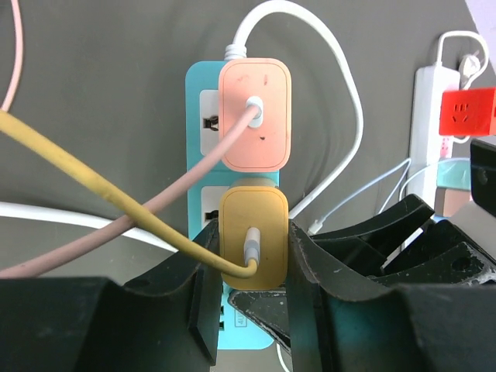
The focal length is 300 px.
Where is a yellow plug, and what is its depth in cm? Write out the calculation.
Position in the image: (252, 203)
Edges: (219, 234), (287, 234)
Span in pixels = 287 − 219 = 68 px
Real span ≈ 2.7 cm
Depth = focal length × real span ÷ span in pixels = 300 × 2.7 ÷ 68 = 11.9 cm
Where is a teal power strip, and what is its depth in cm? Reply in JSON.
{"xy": [240, 333], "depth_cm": 16.6}
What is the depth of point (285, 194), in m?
0.290
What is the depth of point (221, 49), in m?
0.229
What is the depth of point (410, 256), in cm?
17.7
